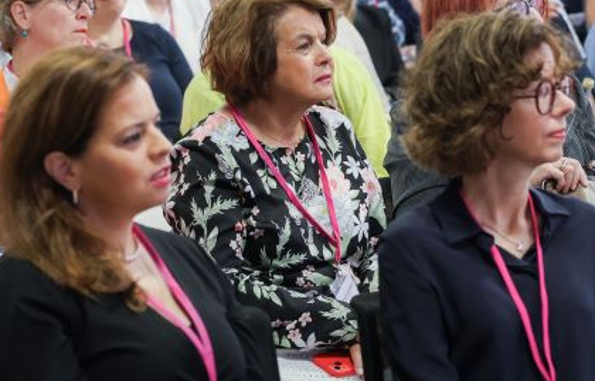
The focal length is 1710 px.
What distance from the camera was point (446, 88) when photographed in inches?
110

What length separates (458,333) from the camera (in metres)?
2.71

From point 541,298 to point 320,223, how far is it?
78cm

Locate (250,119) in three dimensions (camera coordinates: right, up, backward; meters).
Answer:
(-0.10, 0.14, -3.49)

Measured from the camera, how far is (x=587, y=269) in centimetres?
280

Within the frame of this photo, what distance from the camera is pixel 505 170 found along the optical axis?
279 cm

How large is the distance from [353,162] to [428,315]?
3.02 ft

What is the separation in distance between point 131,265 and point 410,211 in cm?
50

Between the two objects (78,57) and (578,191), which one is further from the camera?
(578,191)

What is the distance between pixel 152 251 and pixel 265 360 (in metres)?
0.25

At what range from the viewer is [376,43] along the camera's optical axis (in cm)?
636

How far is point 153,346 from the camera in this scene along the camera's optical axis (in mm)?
2446

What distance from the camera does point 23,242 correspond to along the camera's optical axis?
2407 mm

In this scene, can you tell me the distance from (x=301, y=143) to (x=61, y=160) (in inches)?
44.0

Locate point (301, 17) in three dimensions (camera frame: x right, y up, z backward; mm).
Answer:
(7, 354, -3490)

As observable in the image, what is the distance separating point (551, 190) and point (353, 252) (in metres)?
0.42

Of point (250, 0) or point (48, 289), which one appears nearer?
point (48, 289)

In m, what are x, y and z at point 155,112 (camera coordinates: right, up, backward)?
(-0.21, 0.11, -2.48)

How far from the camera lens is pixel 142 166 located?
2.46 meters

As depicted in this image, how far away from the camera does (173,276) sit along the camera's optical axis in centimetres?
260

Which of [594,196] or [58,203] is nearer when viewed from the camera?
[58,203]
